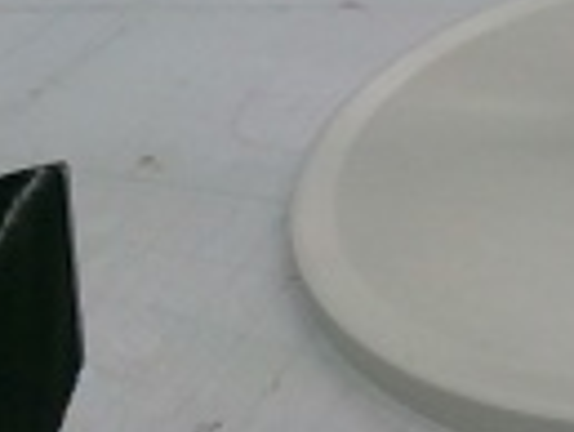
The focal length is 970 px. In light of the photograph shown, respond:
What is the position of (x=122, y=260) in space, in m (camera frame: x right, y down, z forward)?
(-0.053, 0.014, 0.310)

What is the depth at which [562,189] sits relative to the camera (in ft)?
0.817

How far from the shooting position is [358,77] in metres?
0.358

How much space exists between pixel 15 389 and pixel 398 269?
6.52 inches

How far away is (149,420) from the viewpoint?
245 mm

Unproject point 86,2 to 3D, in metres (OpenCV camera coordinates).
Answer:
(-0.111, -0.119, 0.533)

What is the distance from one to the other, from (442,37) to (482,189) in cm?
9.4

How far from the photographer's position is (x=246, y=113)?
1.195ft

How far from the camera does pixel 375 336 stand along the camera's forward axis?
8.88 inches

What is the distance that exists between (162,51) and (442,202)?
21.7 cm

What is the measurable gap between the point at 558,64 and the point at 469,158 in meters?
0.051

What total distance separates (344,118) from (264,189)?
3.5 centimetres

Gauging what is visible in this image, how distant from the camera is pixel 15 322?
86mm

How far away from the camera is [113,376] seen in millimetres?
263

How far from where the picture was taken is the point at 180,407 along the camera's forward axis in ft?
0.806

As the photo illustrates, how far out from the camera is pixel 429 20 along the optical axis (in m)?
0.377

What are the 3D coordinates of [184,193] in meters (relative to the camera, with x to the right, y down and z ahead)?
(-0.035, -0.008, 0.330)

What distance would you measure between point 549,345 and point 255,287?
3.76 inches

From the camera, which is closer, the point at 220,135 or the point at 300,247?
the point at 300,247
